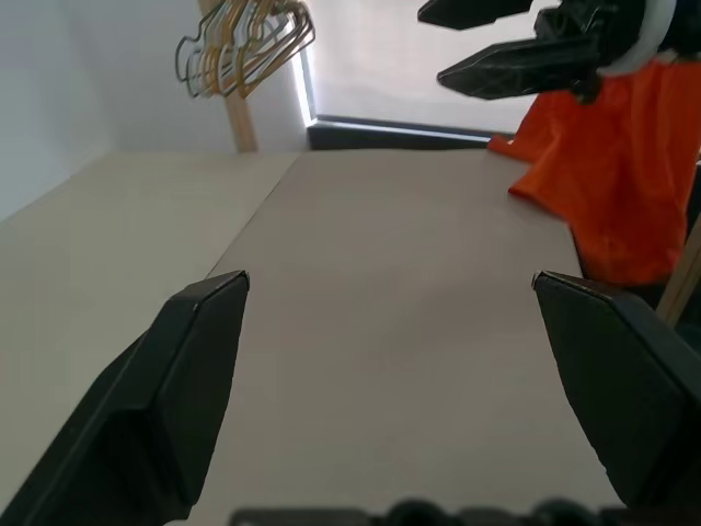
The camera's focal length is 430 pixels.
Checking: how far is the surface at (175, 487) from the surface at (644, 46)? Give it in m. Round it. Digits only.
0.31

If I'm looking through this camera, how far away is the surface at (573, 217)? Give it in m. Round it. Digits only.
0.55

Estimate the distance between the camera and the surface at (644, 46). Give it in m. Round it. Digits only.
0.25

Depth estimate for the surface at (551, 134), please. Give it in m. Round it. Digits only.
0.63

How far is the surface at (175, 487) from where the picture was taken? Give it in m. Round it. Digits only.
0.07

